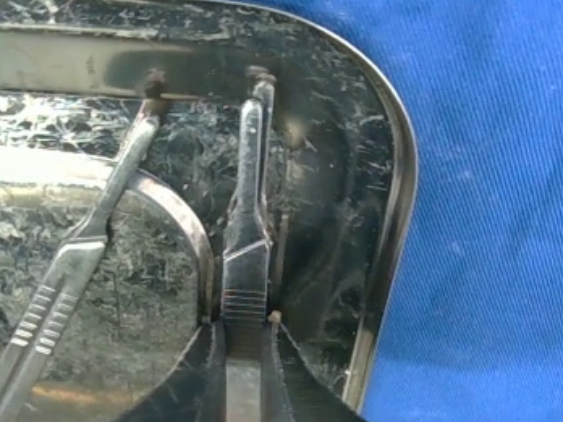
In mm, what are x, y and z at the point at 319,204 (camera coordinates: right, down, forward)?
(7, -1, 124)

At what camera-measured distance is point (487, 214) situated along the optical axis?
12.7 cm

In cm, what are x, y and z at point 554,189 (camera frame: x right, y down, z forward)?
(5.2, -0.4, 12.4)

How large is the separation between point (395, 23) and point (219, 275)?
0.060 metres

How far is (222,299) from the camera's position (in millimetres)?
132

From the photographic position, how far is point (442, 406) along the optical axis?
156mm

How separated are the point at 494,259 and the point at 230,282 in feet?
0.178

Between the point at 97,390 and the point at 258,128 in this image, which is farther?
the point at 97,390

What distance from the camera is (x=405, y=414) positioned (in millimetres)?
158

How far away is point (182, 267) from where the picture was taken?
0.133 meters

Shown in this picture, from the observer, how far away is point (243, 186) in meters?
0.121

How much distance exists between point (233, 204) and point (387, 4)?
45mm

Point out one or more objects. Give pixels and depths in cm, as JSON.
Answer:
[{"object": "ridged steel handle", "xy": [67, 291], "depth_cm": 13.5}]

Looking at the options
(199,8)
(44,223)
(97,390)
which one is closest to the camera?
(199,8)

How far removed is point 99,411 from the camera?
156 millimetres

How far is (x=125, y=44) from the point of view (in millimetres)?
107

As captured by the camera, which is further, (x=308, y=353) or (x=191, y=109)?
(x=308, y=353)

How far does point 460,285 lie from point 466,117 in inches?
1.51
